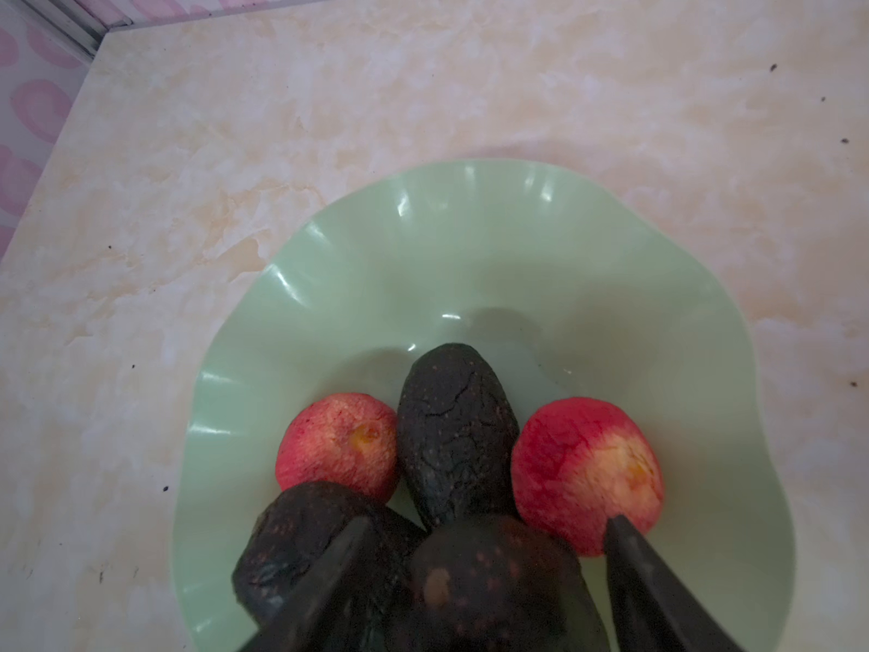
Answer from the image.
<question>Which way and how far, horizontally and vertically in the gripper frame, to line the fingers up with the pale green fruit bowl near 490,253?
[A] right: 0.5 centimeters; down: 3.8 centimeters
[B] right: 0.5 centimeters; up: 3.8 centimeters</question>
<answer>[B] right: 0.5 centimeters; up: 3.8 centimeters</answer>
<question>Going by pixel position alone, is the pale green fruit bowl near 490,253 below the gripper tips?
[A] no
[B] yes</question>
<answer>[A] no</answer>
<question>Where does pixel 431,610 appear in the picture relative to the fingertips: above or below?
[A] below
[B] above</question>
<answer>[A] below</answer>
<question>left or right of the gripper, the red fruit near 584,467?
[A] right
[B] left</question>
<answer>[A] right</answer>
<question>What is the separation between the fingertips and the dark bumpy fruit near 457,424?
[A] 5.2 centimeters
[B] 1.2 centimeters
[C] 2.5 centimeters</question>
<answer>[A] 5.2 centimeters</answer>
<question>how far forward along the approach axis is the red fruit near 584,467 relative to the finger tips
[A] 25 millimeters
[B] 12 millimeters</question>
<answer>[A] 25 millimeters</answer>
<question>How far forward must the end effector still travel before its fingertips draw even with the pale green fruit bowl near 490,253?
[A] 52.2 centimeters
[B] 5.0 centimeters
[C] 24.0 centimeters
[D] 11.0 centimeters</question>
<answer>[D] 11.0 centimeters</answer>
